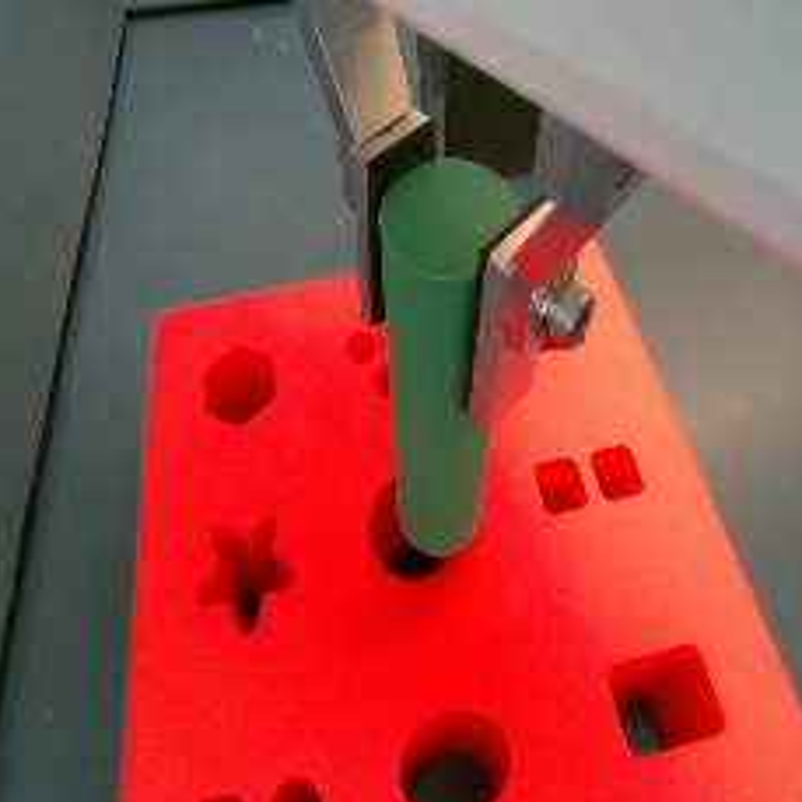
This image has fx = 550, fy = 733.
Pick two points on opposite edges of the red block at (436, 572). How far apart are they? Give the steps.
Physical span ≈ 23.0 cm
Opposite edges: (141, 572), (740, 572)
Apparent span = 740 - 141 = 599 px
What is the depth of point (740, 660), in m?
0.194
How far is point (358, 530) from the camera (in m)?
0.217
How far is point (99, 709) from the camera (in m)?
0.236
